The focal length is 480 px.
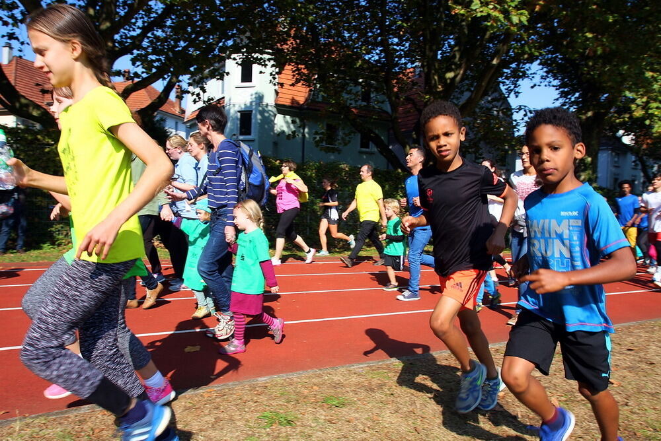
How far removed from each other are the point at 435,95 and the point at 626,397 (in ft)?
38.3

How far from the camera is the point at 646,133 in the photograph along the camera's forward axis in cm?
2216

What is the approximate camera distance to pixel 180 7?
39.8 ft

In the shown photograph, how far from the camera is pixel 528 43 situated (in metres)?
12.7

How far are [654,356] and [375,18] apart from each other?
41.9 ft

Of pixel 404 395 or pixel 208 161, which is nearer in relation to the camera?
pixel 404 395

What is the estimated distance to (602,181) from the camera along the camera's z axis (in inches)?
1886

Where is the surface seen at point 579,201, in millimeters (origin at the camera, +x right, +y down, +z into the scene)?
(1350, -106, 2590)

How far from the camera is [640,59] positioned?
12.3 metres

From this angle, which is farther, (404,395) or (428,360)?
(428,360)

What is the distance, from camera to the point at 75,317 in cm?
236

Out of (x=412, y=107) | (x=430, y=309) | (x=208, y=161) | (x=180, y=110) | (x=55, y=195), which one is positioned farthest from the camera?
(x=180, y=110)

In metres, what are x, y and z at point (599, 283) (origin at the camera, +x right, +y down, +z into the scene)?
(1.32, 0.31, 2.35)

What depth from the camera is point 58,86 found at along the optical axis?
236cm

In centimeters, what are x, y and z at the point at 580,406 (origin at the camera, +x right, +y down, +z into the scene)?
(188, 140, 359)

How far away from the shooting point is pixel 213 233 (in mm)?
4996

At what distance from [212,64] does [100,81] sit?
11.2 meters

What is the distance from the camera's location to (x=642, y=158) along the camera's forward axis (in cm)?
3272

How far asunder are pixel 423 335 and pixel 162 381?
125 inches

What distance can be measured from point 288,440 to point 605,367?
1.87 m

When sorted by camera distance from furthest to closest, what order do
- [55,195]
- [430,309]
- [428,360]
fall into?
1. [430,309]
2. [428,360]
3. [55,195]

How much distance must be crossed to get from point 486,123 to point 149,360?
16409 mm

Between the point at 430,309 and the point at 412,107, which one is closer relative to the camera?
the point at 430,309
